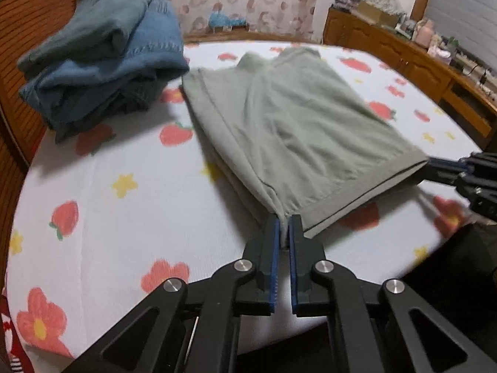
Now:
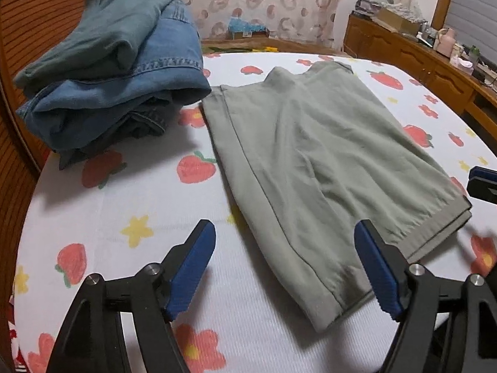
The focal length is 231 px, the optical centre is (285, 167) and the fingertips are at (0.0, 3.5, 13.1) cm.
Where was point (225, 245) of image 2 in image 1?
[199, 192]
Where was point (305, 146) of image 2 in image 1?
[270, 111]
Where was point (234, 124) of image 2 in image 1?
[211, 96]
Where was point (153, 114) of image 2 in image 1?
[140, 90]
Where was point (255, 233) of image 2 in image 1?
[228, 174]
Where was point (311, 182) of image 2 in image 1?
[274, 137]
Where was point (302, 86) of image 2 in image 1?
[271, 67]
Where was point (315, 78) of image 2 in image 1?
[284, 61]
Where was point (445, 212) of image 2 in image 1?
[403, 159]
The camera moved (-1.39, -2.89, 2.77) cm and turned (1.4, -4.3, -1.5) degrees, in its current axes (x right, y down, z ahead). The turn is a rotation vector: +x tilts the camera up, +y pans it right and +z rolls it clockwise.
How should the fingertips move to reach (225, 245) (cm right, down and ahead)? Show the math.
Match in image 1: (199, 192)
Lens distortion: too large to triangulate
Depth ≈ 13.8 cm
Right of the camera ≈ -3.8 cm
Down from the camera ≈ 5.0 cm
Offset = (right, down, depth) - fingertips = (-3.8, 5.0, 13.8) - (0.0, 3.5, 13.1) = (-3.8, 1.5, 0.7) cm
Between the fingers? maybe
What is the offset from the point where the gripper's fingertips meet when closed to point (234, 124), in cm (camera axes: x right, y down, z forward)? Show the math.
Match in image 1: (211, 96)
Lens distortion: too large to triangulate
Depth ≈ 21.1 cm
Right of the camera ≈ -4.7 cm
Down from the camera ≈ -4.1 cm
Offset = (right, down, depth) - fingertips = (-4.7, -4.1, 21.1) - (0.0, 3.5, 13.1) = (-4.7, -7.6, 8.0) cm
Between the fingers? no
